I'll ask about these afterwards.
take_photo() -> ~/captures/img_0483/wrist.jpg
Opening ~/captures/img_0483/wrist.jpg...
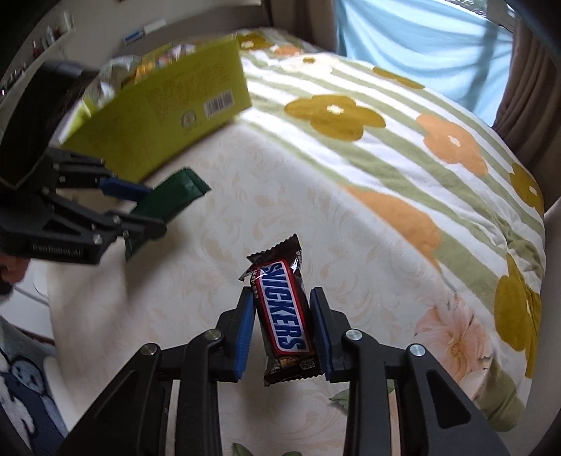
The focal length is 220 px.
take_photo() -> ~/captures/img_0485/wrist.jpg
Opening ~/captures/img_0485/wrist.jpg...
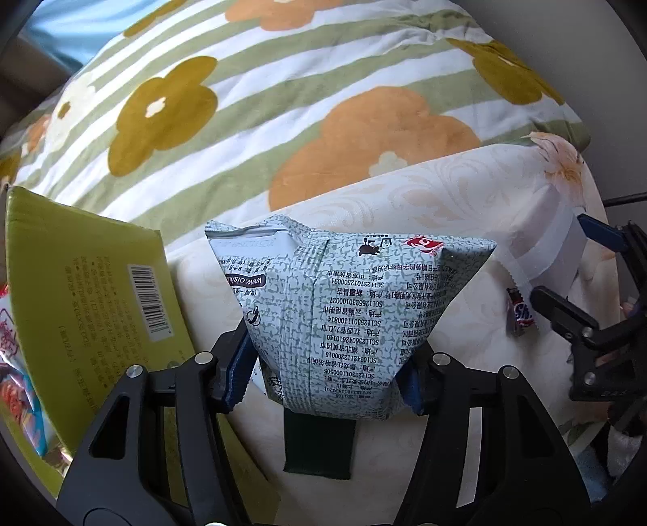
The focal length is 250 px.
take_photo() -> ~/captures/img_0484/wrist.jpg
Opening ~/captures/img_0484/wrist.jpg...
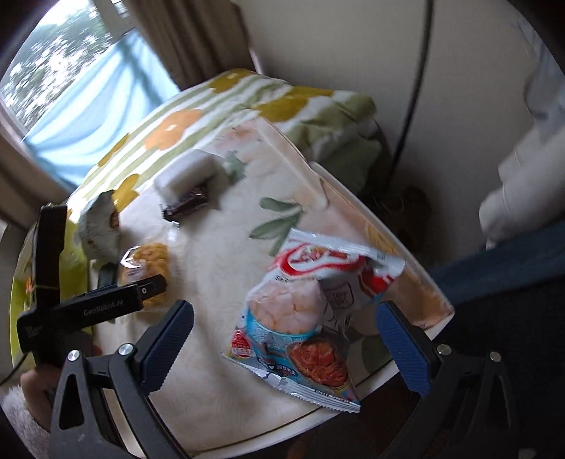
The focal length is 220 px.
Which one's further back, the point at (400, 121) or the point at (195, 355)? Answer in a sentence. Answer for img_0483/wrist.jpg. Between the point at (400, 121) and the point at (195, 355), the one lying at greater depth is the point at (400, 121).
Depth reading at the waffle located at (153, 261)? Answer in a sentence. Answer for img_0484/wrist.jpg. In camera coordinates, the waffle located at (153, 261) has a depth of 219 millimetres.
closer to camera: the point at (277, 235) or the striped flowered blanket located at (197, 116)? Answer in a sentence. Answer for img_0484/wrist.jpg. In the comparison between the point at (277, 235) and the striped flowered blanket located at (197, 116), the closer to the camera is the point at (277, 235).
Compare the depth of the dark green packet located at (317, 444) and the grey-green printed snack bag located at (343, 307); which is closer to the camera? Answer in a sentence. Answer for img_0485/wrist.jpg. From the camera's viewpoint, the closer of the dark green packet located at (317, 444) and the grey-green printed snack bag located at (343, 307) is the grey-green printed snack bag.
